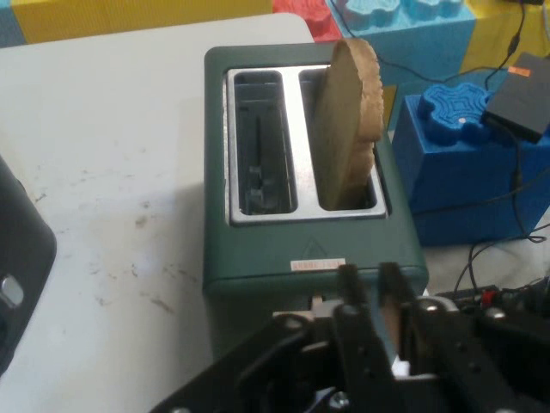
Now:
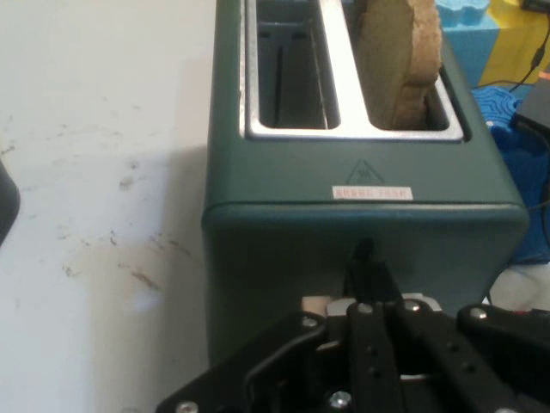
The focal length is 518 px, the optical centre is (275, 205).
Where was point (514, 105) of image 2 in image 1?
[485, 100]
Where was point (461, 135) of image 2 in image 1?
[384, 211]
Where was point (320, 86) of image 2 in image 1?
[286, 164]
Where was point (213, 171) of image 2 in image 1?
[208, 253]
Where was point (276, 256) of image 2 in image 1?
[255, 310]
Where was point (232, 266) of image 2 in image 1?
[225, 317]
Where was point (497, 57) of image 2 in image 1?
[475, 45]
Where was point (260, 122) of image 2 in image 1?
[240, 210]
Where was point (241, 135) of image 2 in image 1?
[227, 222]
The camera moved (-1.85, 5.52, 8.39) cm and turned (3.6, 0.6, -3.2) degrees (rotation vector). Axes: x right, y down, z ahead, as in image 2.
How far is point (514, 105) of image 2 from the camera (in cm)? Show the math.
Same point in image 1: (485, 100)
Lens distortion: small
Corrected for the turn = (485, 100) rotated by (-3.6, -0.6, 3.2) degrees = (481, 145)
Parallax in y = 145 − 105 = 40 px
Pixels from centre = 145 − 205 = -60 px
Depth = (focal length × move down − pixels from centre × move ahead) ÷ parallax = (518 × 5.52 − (-60) × 8.39) ÷ 40 = (2859.36 − (-503.4)) ÷ 40 = 3362.76 ÷ 40 = 84.1 cm
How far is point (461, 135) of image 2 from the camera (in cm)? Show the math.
Same point in image 1: (384, 211)
Lens distortion: small
Corrected for the turn = (384, 211) rotated by (-3.6, -0.6, 3.2) degrees = (377, 249)
Parallax in y = 249 − 135 = 114 px
Pixels from centre = 249 − 205 = 44 px
Depth = (focal length × move down − pixels from centre × move ahead) ÷ parallax = (518 × 5.52 − 44 × 8.39) ÷ 114 = (2859.36 − 369.16) ÷ 114 = 2490.2 ÷ 114 = 21.8 cm
